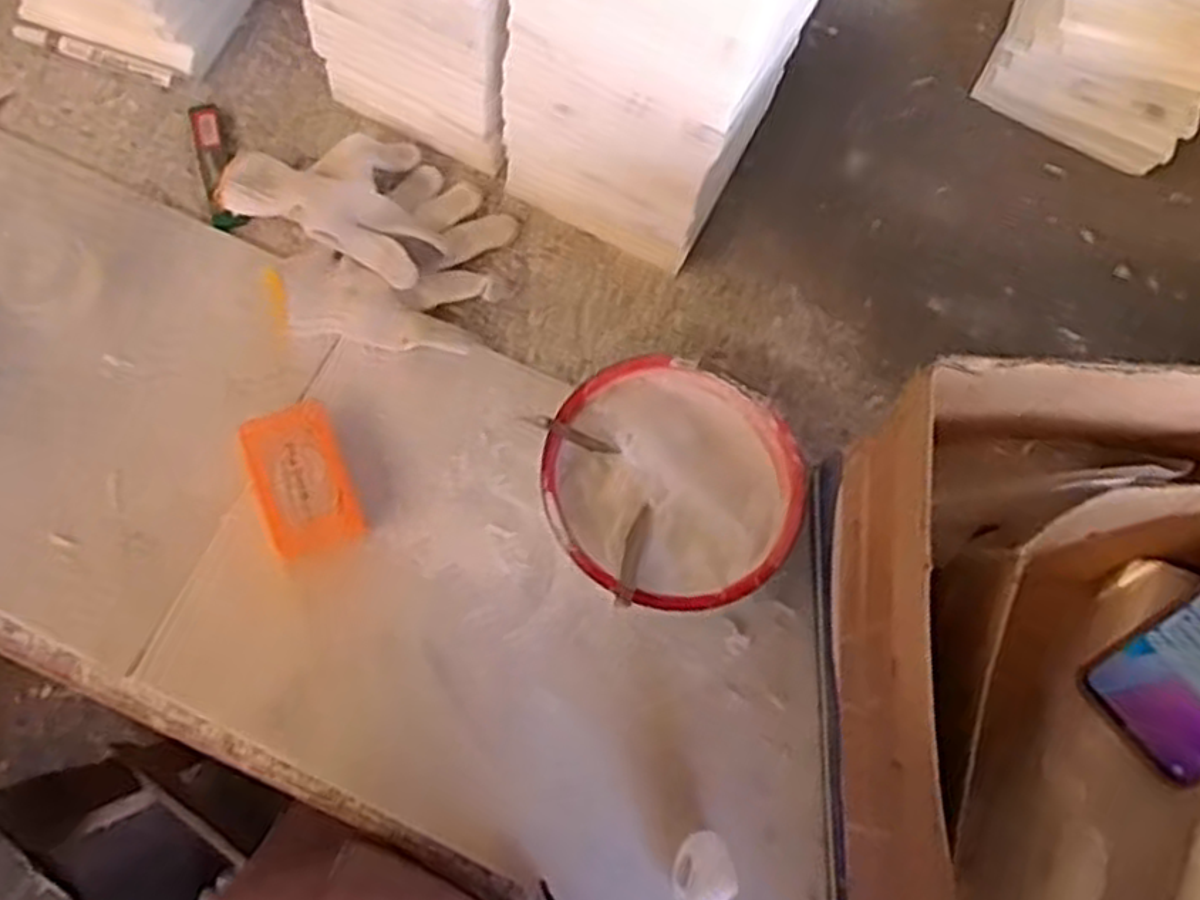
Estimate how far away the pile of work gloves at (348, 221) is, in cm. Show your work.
Endpoints: (232, 158), (491, 278)
Physical size ≈ 21.7 cm
Size in pixels = √((491 − 232)² + (278 − 158)²) = 285 px
Focal length ≈ 960 px
Depth = focal length × physical size ÷ size in pixels = 960 × 21.7 ÷ 285 = 73.1 cm
